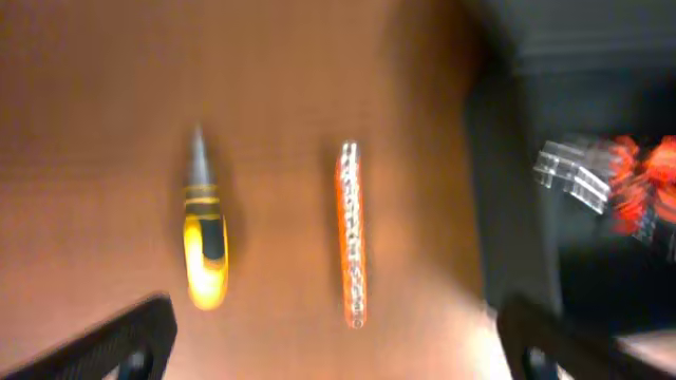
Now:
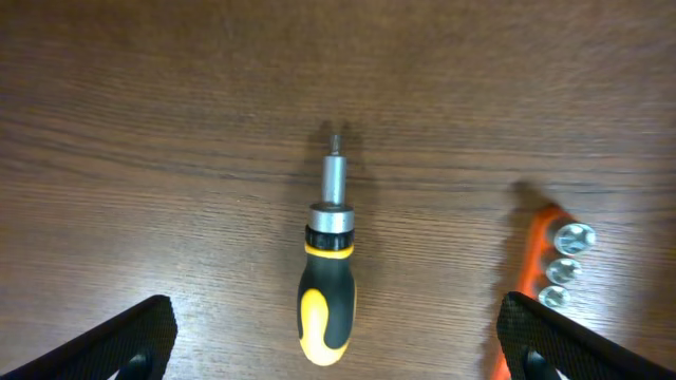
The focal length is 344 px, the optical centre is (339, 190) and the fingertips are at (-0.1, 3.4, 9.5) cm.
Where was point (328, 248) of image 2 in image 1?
[198, 196]
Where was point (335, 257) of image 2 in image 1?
[204, 201]
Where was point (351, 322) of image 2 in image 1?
[223, 251]
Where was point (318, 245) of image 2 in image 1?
[191, 195]
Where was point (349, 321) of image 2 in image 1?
[221, 249]
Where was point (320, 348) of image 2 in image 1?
[201, 273]
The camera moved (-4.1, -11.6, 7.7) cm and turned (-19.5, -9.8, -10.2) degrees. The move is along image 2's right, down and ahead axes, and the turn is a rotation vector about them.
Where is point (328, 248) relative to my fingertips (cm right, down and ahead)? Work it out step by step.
Match in image 1: (198, 196)
Lens distortion: small
Without the rotation = (198, 196) rotated by (19.5, 9.8, 10.2) degrees = (268, 57)
Parallax in y = 57 - 248 = -191 px
Pixels from centre = 57 - 190 = -133 px
Depth = (focal length * move down - pixels from centre * move ahead) / parallax = (344 * (-11.6) - (-133) * 7.7) / (-191) = (-3990.4 - (-1024.1)) / (-191) = -2966.3 / (-191) = 15.5 cm
Right of the camera = (x - centre x) * depth / focal length = (328 - 339) * 15.5 / 344 = -0.5 cm
Down from the camera = (y - centre y) * depth / focal length = (248 - 190) * 15.5 / 344 = 2.6 cm
Offset = (right, down, depth) - fingertips = (-0.5, 2.6, 15.5) - (-0.1, 3.4, 9.5) = (-0.4, -0.8, 6.0) cm
Between the fingers? no
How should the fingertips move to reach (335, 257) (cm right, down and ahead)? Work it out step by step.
Match in image 1: (204, 201)
Lens distortion: small
Without the rotation = (204, 201) rotated by (19.5, 9.8, 10.2) degrees = (273, 64)
Parallax in y = 64 - 257 = -193 px
Pixels from centre = 64 - 190 = -126 px
Depth = (focal length * move down - pixels from centre * move ahead) / parallax = (344 * (-11.6) - (-126) * 7.7) / (-193) = (-3990.4 - (-970.2)) / (-193) = -3020.2 / (-193) = 15.6 cm
Right of the camera = (x - centre x) * depth / focal length = (335 - 339) * 15.6 / 344 = -0.2 cm
Down from the camera = (y - centre y) * depth / focal length = (257 - 190) * 15.6 / 344 = 3.0 cm
Offset = (right, down, depth) - fingertips = (-0.2, 3.0, 15.6) - (-0.1, 3.4, 9.5) = (-0.1, -0.4, 6.1) cm
Between the fingers? no
